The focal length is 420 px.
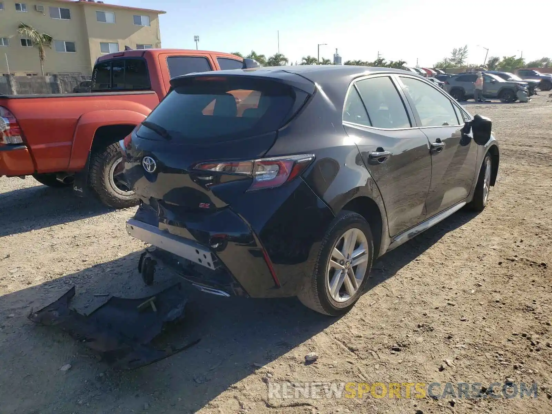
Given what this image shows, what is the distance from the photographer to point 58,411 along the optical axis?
2.31 meters

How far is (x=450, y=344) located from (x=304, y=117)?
1804mm

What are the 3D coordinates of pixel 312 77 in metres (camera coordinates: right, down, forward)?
(0.26, -0.93, 3.03)

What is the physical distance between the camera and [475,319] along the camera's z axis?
310cm

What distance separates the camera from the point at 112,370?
2643 mm

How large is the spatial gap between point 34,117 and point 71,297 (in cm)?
231

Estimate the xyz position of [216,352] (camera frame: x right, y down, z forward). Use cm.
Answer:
(-40, 97, 281)

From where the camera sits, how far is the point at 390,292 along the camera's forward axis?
3.52 meters

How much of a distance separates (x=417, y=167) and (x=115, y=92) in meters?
3.80

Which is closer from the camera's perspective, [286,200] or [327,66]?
[286,200]

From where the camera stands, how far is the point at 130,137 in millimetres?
3266

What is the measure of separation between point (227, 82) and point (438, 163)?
217cm

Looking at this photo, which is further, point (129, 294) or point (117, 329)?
point (129, 294)

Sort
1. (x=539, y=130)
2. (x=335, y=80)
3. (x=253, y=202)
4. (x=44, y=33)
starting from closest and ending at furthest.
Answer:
(x=253, y=202)
(x=335, y=80)
(x=539, y=130)
(x=44, y=33)

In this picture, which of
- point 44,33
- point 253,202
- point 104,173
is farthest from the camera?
point 44,33

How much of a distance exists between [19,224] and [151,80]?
2.60 m

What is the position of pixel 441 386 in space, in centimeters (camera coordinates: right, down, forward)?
(97, 105, 246)

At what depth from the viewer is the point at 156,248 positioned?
10.5 feet

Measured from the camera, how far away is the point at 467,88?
85.7 ft

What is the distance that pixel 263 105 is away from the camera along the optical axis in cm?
278

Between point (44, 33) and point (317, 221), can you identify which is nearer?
point (317, 221)

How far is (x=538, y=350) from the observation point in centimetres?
274

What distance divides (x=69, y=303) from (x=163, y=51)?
4.26 meters
